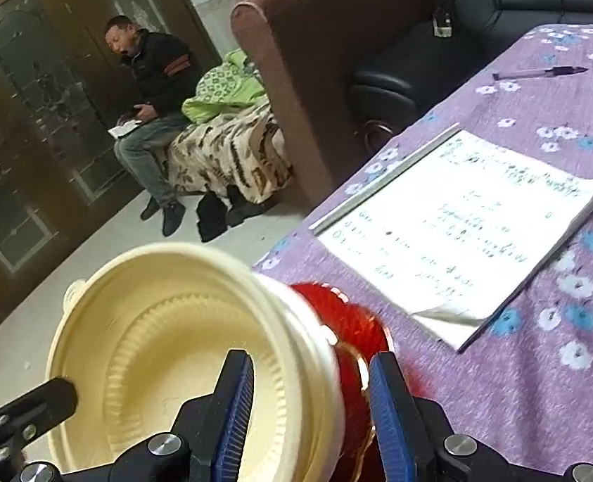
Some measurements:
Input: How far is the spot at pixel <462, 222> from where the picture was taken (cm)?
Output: 31.5
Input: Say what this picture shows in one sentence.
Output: A gripper is positioned at cream-coloured bowls beside a table with a notepad and pen, while a man sits in the background.
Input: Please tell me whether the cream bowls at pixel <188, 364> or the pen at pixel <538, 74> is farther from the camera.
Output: pen
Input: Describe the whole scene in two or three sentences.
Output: A black gripper reaches toward cream bowls and a shiny red item at the edge of a table covered with a floral cloth. A pad of paper with handwriting and a pen lie on the cloth. Behind the table, a man in a dark jacket and jeans sits near a brown sofa arm and a patterned cover.
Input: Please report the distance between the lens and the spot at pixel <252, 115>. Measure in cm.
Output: 185.4
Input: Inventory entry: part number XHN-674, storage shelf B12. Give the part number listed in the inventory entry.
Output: XHN-674
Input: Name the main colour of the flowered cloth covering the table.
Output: Purple
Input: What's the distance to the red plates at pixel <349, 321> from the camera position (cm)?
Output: 24.2
